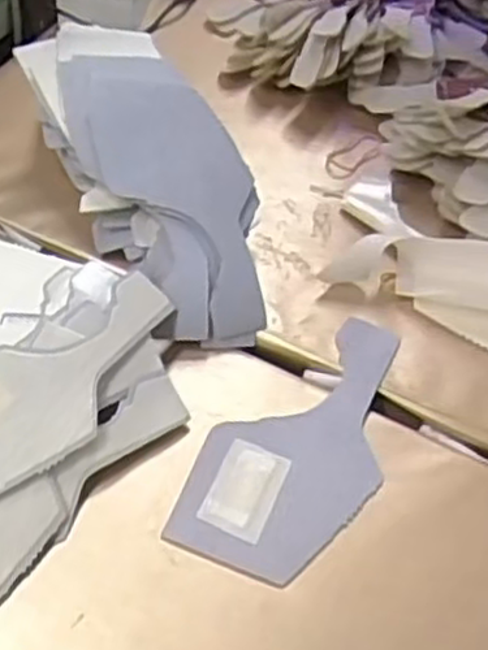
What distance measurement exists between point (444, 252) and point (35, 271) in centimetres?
25.7

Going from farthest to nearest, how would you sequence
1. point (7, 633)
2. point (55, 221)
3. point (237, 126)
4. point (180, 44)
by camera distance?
point (180, 44)
point (237, 126)
point (55, 221)
point (7, 633)

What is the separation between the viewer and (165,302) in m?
0.525

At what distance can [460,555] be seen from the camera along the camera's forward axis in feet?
1.548

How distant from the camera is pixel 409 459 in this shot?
50.5 centimetres

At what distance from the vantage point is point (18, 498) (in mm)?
452

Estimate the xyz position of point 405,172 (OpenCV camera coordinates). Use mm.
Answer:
(113, -108, 632)

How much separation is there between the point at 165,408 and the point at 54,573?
110 mm

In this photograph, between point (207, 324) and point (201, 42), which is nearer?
point (207, 324)

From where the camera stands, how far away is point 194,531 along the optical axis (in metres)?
0.465

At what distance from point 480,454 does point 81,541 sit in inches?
8.94

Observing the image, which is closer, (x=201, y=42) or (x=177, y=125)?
(x=177, y=125)

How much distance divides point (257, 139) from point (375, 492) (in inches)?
11.75

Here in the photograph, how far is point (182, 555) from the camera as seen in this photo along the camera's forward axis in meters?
0.460

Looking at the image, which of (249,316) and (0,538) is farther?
(249,316)

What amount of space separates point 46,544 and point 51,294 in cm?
15.0

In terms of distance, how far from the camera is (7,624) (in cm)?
43.1

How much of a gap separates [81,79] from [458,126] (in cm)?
25.7

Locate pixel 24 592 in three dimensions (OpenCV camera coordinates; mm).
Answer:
(-112, 136, 443)

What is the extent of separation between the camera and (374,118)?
0.678 meters

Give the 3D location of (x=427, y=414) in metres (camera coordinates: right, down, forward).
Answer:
(0.105, 0.051, 0.524)

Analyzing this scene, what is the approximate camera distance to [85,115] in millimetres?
567

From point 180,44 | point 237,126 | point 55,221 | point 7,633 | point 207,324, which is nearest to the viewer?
point 7,633
